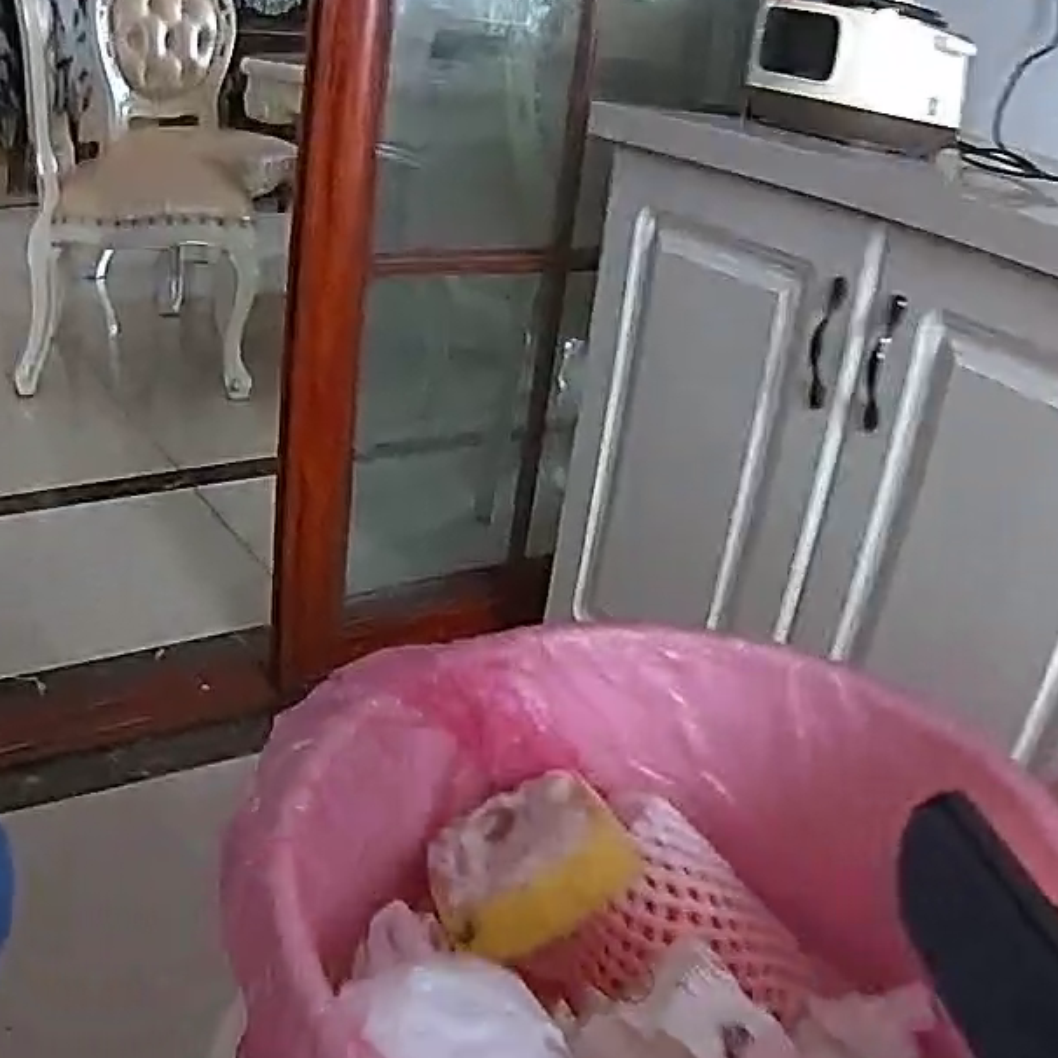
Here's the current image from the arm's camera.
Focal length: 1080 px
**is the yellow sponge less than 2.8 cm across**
no

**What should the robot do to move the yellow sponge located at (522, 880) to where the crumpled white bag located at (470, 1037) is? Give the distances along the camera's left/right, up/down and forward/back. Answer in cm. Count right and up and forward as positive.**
-1.7, -1.4, -8.0

